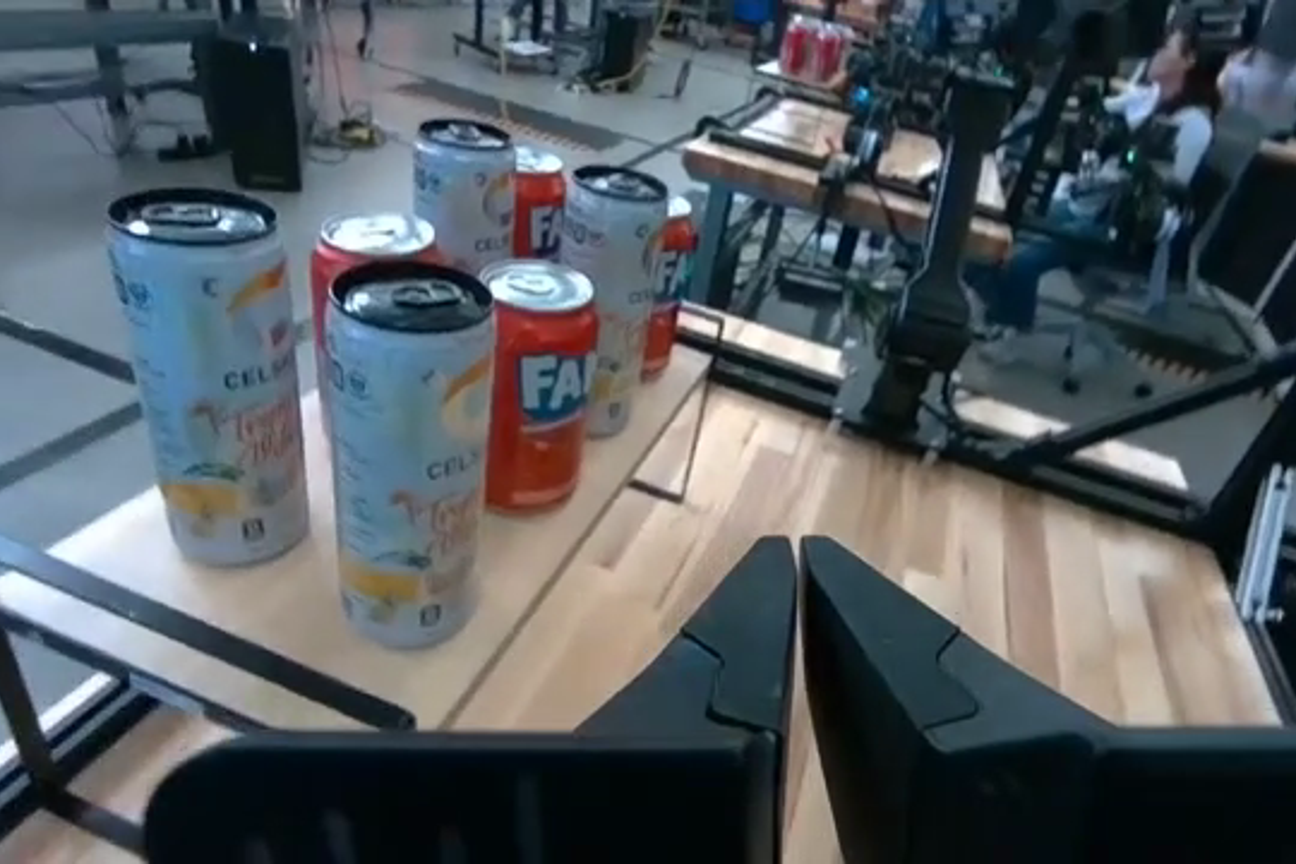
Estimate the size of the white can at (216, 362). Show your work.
Physical span ≈ 15.9 cm
Edge pixels: (185, 189), (253, 562)
Span in pixels = √((253 − 185)² + (562 − 189)²) = 379 px
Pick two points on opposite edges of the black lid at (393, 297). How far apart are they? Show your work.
Physical span ≈ 5.2 cm
Edge pixels: (332, 297), (490, 297)
Span in pixels = 490 − 332 = 158 px
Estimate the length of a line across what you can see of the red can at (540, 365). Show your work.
Physical span ≈ 12.9 cm
Edge pixels: (538, 259), (543, 506)
Span in pixels = √((543 − 538)² + (506 − 259)²) = 247 px
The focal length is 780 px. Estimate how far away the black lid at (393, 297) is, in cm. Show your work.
Distance = focal length × physical span / span in pixels = 780 × 5.2 / 158 = 25.7 cm
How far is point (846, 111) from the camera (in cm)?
238.9
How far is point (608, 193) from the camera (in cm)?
41.9
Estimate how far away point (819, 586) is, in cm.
8.7
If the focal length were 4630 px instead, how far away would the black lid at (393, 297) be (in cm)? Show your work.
Distance = focal length × physical span / span in pixels = 4630 × 5.2 / 158 = 152.4 cm
